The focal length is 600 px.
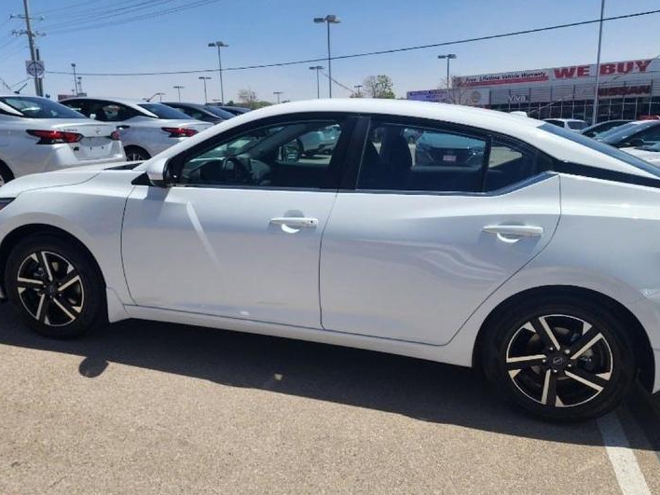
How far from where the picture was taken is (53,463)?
8.65ft

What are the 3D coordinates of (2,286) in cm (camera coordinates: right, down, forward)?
(-215, 26, 398)

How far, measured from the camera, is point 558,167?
9.80ft

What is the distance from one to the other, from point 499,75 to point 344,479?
65.1 m

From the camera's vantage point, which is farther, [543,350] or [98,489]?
[543,350]

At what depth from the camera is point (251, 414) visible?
3.10 meters

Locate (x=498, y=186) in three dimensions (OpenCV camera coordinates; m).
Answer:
(0.85, -0.30, 3.04)

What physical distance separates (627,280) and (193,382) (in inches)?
91.5

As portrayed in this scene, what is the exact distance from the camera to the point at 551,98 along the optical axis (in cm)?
5791

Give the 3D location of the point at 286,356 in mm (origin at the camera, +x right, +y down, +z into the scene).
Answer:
(-274, 691, 3821)

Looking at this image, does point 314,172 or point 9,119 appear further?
point 9,119

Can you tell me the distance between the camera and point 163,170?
3.48 m

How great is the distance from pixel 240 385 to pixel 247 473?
2.76ft

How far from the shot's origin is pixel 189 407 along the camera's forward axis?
315 cm

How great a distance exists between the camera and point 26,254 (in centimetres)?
383

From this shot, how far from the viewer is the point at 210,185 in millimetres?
3513

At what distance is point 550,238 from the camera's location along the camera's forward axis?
9.34ft

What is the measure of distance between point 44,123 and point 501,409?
6.91 metres

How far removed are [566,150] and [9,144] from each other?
23.4 feet

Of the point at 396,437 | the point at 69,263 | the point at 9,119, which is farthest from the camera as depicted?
the point at 9,119

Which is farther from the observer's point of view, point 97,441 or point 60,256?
point 60,256

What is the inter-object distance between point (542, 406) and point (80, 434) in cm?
226

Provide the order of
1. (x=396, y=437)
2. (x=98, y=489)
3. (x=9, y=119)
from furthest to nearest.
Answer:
(x=9, y=119)
(x=396, y=437)
(x=98, y=489)
